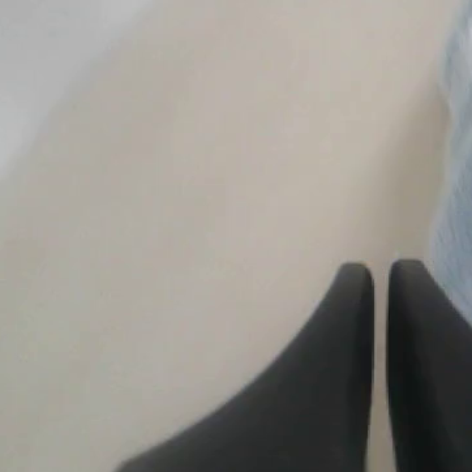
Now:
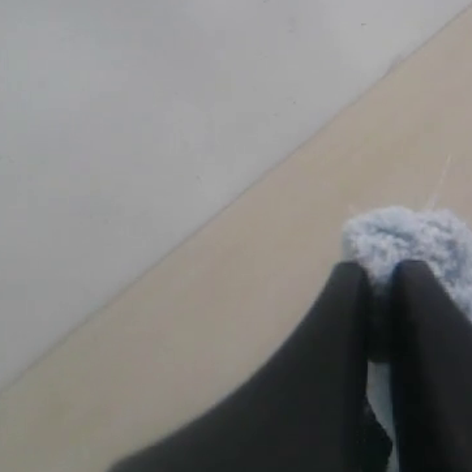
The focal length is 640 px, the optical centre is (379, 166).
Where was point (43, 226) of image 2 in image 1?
out of view
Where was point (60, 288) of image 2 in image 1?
out of view
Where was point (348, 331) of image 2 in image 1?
on the gripper
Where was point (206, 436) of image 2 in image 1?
on the gripper
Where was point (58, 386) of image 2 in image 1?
out of view
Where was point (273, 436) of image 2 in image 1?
on the gripper
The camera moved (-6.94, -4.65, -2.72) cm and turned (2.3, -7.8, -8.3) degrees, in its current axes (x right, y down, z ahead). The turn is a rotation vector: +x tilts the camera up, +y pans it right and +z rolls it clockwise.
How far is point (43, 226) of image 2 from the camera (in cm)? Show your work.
Same point in image 1: out of view, so can't triangulate
Depth: about 52.8 cm
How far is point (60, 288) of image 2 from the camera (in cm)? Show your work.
Same point in image 1: out of view, so can't triangulate
Depth: about 56.3 cm
